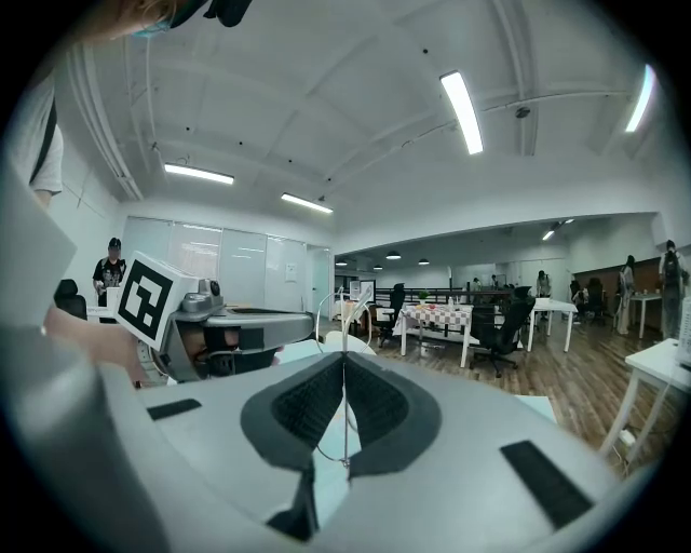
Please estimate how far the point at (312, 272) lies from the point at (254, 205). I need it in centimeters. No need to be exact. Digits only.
238
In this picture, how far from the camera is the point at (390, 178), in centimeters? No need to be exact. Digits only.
346
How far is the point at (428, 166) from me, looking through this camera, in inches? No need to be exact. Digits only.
115
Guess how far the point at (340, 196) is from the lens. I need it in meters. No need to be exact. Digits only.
4.07
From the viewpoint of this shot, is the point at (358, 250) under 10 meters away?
yes
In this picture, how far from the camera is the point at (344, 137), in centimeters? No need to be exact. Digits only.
238
